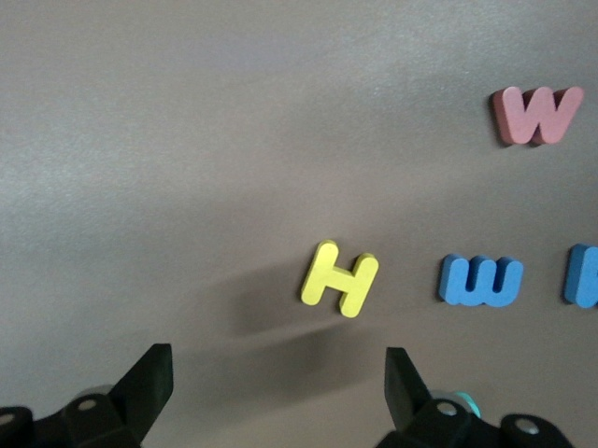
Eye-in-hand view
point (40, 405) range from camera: 18.6 centimeters
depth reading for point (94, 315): 17.6 centimeters
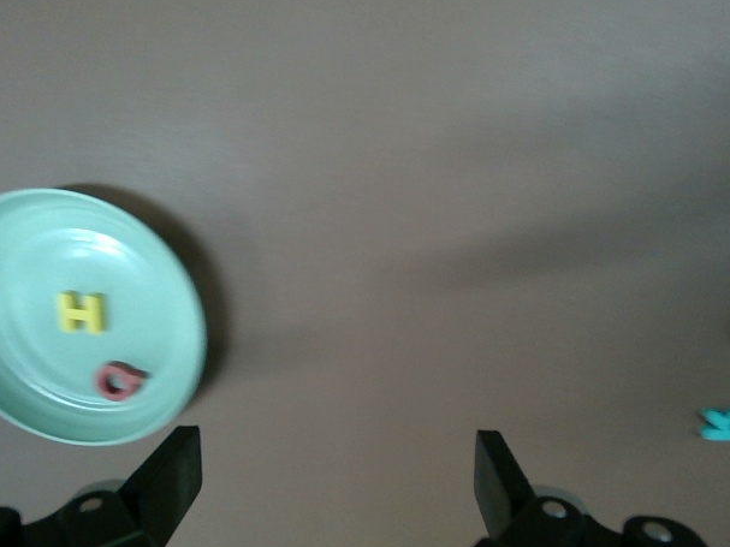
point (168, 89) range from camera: 31.9 centimeters
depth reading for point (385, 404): 37.4 centimeters
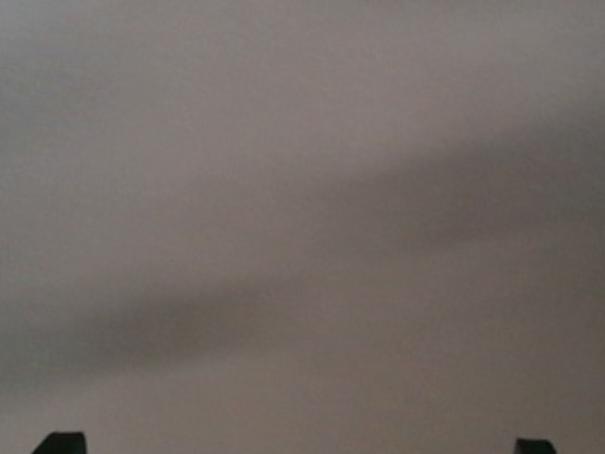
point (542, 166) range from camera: 26.8 centimeters
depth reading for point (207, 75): 24.9 centimeters
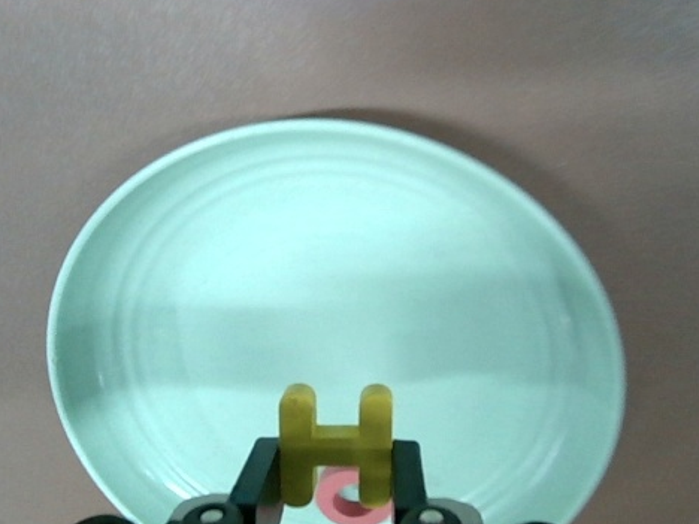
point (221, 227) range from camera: 20.2 centimeters
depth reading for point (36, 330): 23.5 centimeters
